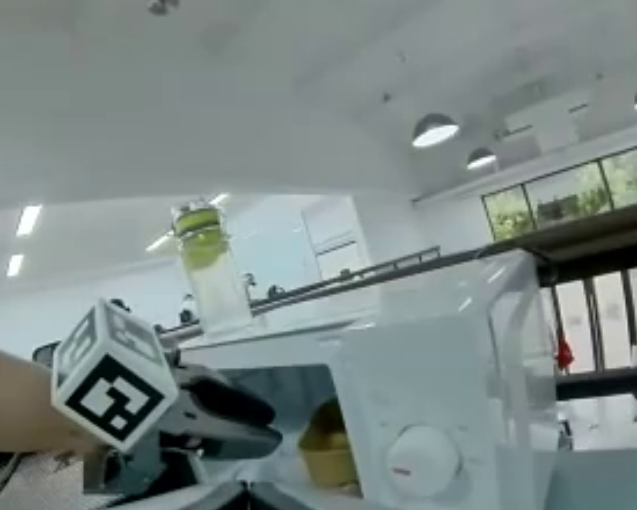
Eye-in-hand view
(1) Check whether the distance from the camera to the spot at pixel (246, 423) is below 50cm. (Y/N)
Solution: Y
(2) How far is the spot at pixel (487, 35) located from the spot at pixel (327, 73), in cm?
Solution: 208.9
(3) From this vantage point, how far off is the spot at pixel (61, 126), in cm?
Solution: 209.8
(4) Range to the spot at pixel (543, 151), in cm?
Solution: 553.7
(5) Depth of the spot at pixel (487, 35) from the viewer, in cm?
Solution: 407.6
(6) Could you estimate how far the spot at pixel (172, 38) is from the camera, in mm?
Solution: 2896
